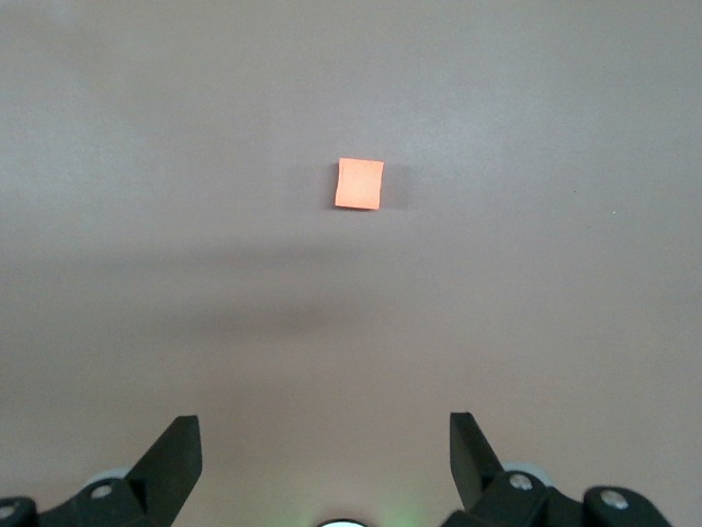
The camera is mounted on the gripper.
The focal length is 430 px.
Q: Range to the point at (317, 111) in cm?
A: 61.0 cm.
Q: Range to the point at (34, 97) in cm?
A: 62.0 cm.
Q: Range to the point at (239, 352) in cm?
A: 68.4 cm.
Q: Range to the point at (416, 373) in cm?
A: 67.9 cm.
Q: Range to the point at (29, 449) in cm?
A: 73.1 cm.
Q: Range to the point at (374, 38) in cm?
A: 58.9 cm.
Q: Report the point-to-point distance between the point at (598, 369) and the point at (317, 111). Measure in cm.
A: 58.7 cm.
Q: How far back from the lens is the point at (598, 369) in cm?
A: 66.5 cm.
